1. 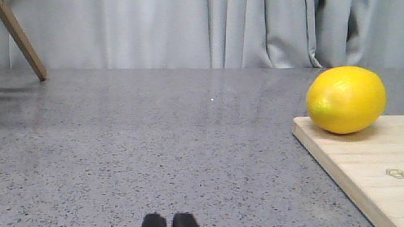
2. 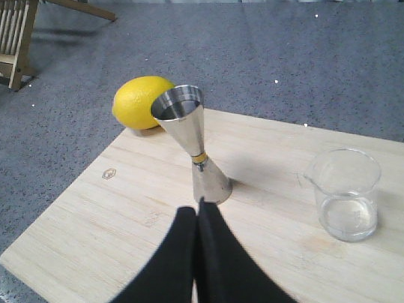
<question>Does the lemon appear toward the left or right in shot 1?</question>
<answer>Right.</answer>
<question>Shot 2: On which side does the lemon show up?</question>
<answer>Left.</answer>
